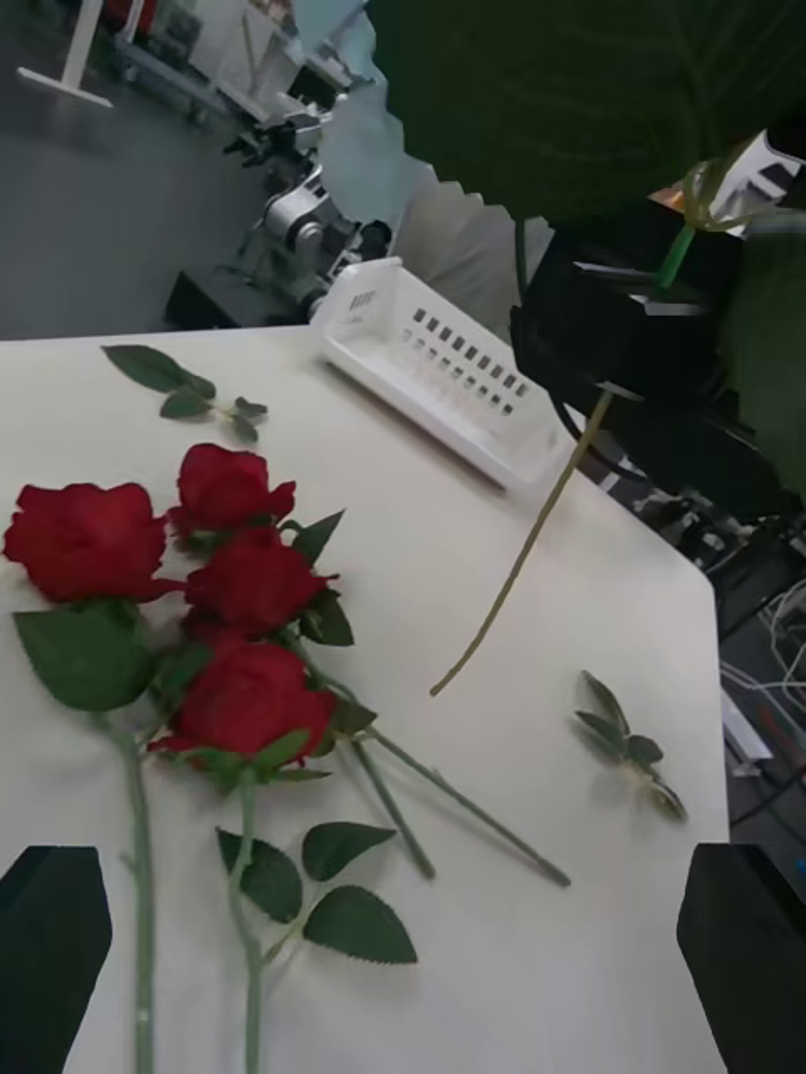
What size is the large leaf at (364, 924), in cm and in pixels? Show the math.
Physical span ≈ 4.5 cm
Edges: (315, 907), (410, 941)
Span in pixels = √((410 − 315)² + (941 − 907)²) = 101 px
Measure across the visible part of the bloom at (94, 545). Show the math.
Physical span ≈ 6.0 cm
Edges: (94, 485), (94, 594)
Span in pixels = 594 − 485 = 109 px
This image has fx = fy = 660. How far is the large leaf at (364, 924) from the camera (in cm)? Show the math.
Depth = focal length × physical span / span in pixels = 660 × 4.5 / 101 = 29.4 cm
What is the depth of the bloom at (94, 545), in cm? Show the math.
Depth = focal length × physical span / span in pixels = 660 × 6.0 / 109 = 36.3 cm
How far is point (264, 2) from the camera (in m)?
5.384
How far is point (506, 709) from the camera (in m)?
0.528
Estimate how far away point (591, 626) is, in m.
0.724
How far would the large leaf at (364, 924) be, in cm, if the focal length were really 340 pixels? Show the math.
Depth = focal length × physical span / span in pixels = 340 × 4.5 / 101 = 15.1 cm
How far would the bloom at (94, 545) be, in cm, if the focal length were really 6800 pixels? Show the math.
Depth = focal length × physical span / span in pixels = 6800 × 6.0 / 109 = 374.3 cm
